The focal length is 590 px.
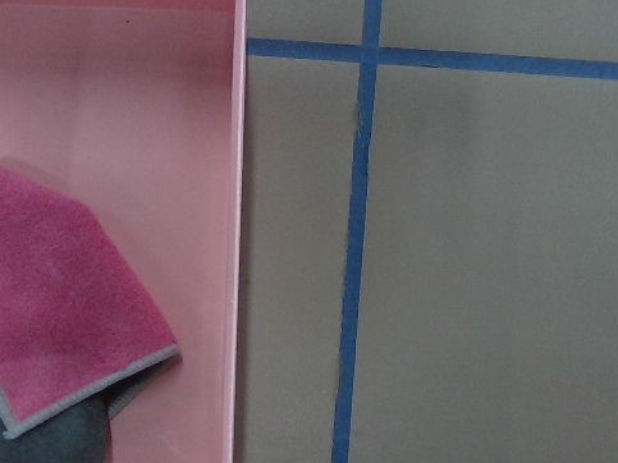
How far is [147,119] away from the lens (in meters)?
0.345

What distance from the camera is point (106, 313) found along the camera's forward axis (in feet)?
1.086

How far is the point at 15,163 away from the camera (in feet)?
1.137

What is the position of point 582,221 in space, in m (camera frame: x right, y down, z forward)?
(0.165, -0.006, 0.359)

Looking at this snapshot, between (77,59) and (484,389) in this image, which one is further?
(484,389)

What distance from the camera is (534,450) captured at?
367 millimetres

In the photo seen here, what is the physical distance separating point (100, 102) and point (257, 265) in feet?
0.438

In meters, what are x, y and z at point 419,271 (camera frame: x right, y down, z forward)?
(0.066, 0.024, 0.358)

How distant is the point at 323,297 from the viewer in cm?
35.7

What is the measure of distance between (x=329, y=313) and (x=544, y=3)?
225 millimetres

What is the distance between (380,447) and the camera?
0.364m

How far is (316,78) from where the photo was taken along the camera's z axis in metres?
0.348

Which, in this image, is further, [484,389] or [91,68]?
[484,389]

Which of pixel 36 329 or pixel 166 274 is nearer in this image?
pixel 36 329

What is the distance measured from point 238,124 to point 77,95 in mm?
146

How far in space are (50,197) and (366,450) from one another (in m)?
0.239

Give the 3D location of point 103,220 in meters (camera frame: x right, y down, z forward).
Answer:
(-0.123, -0.007, 0.351)

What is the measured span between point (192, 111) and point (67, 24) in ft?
0.292

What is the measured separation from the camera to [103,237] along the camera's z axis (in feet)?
1.103

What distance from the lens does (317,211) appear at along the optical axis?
35.4cm

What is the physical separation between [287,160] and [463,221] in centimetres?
11.2
